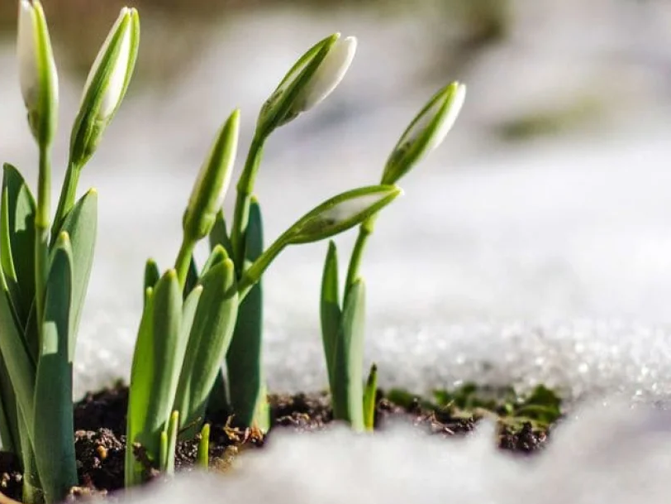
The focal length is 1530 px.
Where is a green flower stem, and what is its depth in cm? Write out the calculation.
Pixel: (42, 228)
Opposite edges: (38, 319), (46, 146)
Apparent span = √((46 − 38)² + (319 − 146)²) = 173 px
True span ≈ 2.9 cm
Distance = focal length × true span ÷ apparent span = 1530 × 2.9 ÷ 173 = 25.6 cm
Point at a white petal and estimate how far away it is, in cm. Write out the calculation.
Pixel: (116, 77)
Opposite edges: (104, 118), (130, 25)
Apparent span = √((130 − 104)² + (118 − 25)²) = 97 px
True span ≈ 1.6 cm
Distance = focal length × true span ÷ apparent span = 1530 × 1.6 ÷ 97 = 25.2 cm
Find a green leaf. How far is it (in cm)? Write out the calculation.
Pixel: (54, 381)
Opposite edges: (54, 501), (66, 221)
Apparent span = √((66 − 54)² + (501 − 221)²) = 280 px
True span ≈ 4.9 cm
Distance = focal length × true span ÷ apparent span = 1530 × 4.9 ÷ 280 = 26.8 cm
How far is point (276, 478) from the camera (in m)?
0.252
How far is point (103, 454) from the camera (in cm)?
29.2
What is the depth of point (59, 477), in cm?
27.1
